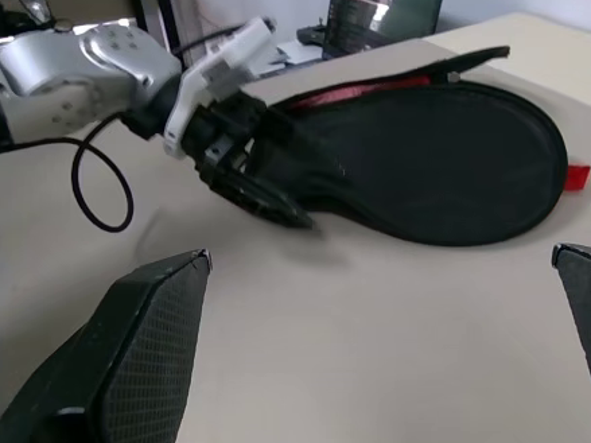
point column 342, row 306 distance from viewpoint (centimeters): 34.5
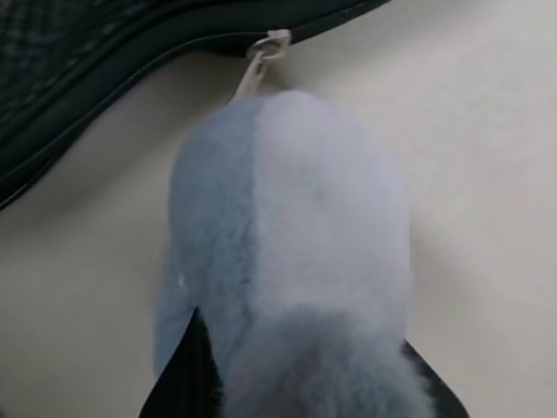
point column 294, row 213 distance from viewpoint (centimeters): 7.3
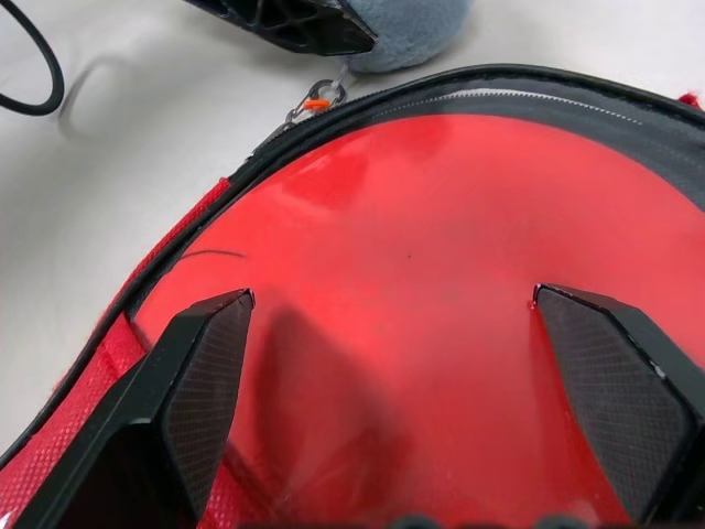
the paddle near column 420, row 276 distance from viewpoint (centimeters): 11.4
